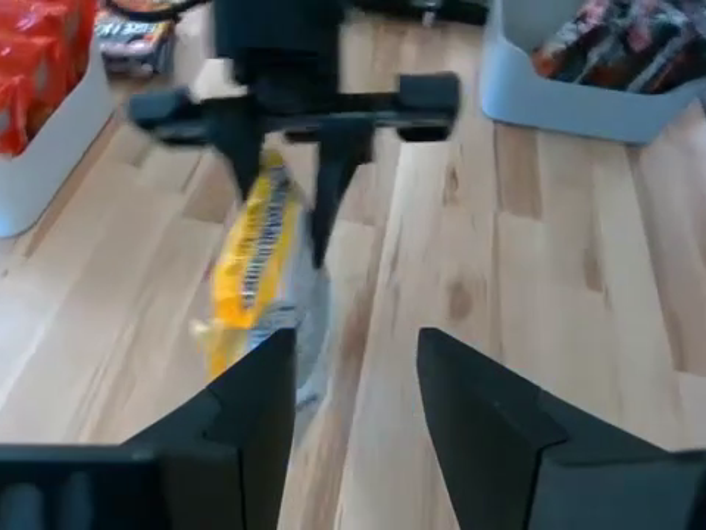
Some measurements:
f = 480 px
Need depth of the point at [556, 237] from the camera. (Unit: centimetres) I'd estimate 41.8 centimetres.
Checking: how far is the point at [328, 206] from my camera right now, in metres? Maybe 0.252 metres.
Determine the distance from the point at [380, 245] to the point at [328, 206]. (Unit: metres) The distance is about 0.147 metres.
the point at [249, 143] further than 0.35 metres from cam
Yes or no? no
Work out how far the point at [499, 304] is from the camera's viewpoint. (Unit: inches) Looks like 14.7 inches.
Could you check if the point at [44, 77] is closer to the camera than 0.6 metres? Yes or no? yes
